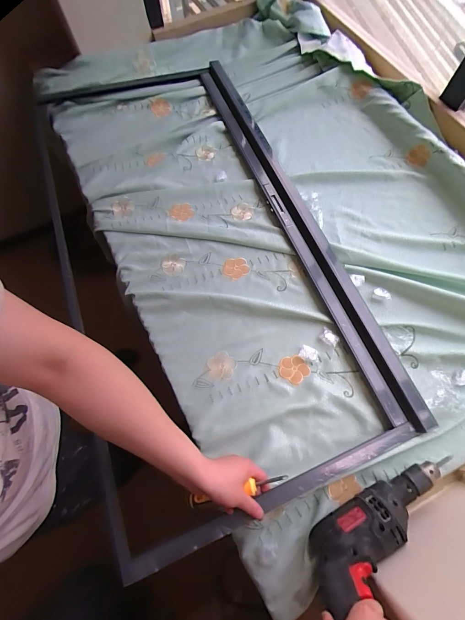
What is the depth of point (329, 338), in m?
0.641
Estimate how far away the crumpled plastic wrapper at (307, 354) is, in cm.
63.1
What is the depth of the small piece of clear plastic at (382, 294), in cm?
67.9
